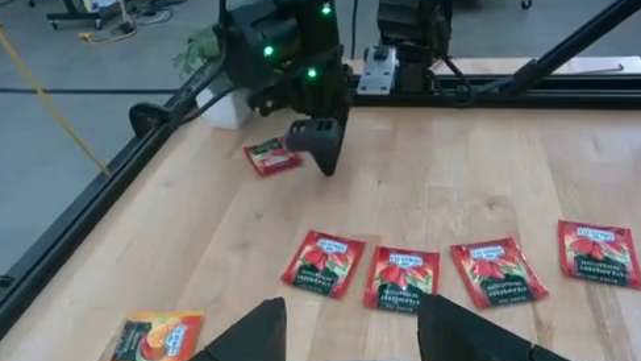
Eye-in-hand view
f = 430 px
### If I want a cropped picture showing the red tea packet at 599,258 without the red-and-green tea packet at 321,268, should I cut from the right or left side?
Left.

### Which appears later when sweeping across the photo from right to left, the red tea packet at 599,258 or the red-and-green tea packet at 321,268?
The red-and-green tea packet.

